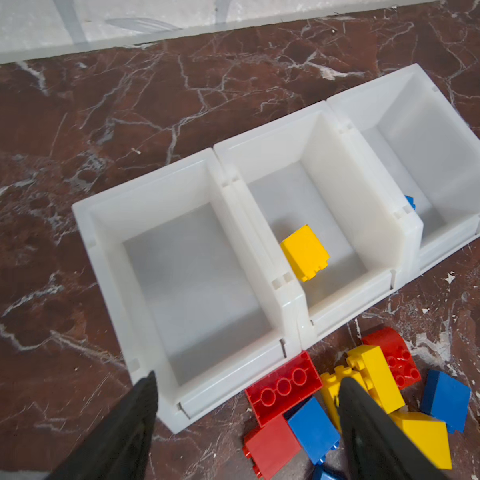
The approach depth from the fingertips to the yellow brick seen at (305, 252) is about 17cm.
The left/right displacement of the yellow brick seen at (305, 252) relative to the tool tip is 6cm to the right.
